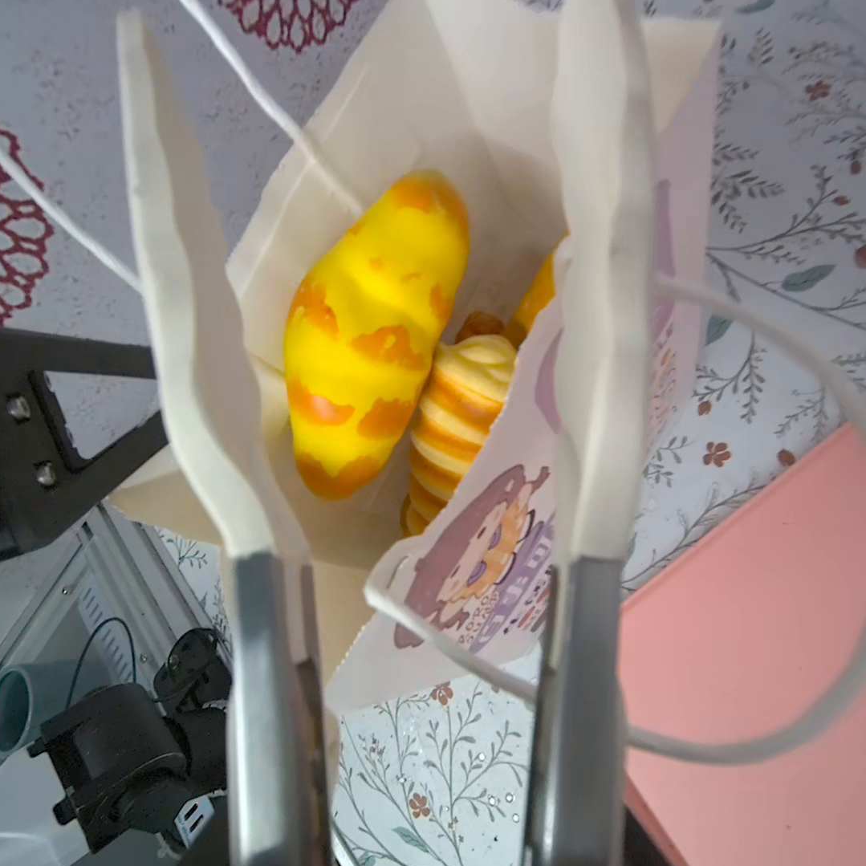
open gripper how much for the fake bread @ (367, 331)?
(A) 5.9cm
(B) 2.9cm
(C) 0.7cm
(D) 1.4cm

(A) 5.9cm

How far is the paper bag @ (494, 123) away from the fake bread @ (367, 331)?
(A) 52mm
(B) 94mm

(B) 94mm

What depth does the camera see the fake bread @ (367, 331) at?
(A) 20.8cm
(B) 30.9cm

(A) 20.8cm

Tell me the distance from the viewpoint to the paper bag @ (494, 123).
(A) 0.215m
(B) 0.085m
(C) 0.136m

(A) 0.215m

